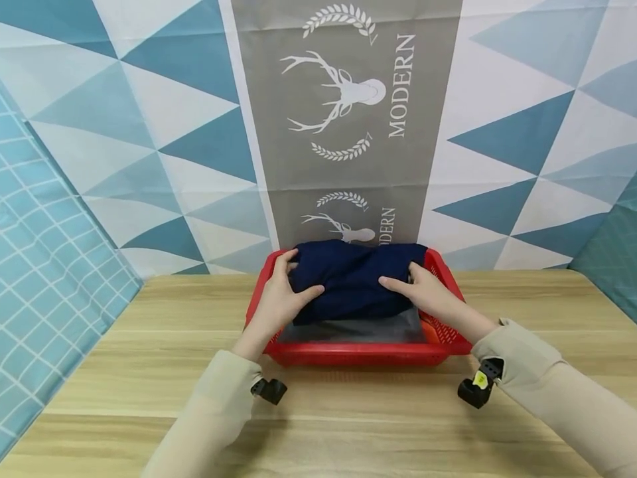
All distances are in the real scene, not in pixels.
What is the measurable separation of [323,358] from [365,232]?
0.955 ft

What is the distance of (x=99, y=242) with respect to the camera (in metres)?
0.642

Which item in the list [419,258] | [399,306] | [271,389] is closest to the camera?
[271,389]

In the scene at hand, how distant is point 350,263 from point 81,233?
537 millimetres

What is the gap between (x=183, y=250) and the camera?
708 millimetres

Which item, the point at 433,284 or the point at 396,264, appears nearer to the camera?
the point at 433,284

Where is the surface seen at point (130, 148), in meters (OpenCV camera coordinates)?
(-0.332, -0.176, 0.540)

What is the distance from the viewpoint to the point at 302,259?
47.6 centimetres

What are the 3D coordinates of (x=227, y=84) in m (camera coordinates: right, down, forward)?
(-0.138, -0.261, 0.465)

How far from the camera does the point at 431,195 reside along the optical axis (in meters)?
0.585

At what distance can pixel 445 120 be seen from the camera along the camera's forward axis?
19.37 inches

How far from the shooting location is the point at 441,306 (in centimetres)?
38.2

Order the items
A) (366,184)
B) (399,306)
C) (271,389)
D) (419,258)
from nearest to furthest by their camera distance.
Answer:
(271,389), (399,306), (419,258), (366,184)

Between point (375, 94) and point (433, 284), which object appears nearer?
point (433, 284)

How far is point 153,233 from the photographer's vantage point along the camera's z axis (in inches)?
26.53

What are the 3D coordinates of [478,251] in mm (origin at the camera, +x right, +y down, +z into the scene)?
(351, 31, 678)

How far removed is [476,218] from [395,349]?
334 mm

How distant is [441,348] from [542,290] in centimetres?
32.9

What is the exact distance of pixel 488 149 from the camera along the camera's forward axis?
0.516 metres

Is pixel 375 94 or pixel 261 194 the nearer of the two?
pixel 375 94

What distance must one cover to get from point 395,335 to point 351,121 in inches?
15.13

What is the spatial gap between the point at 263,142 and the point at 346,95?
15.8 cm

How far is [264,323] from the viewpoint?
0.383m
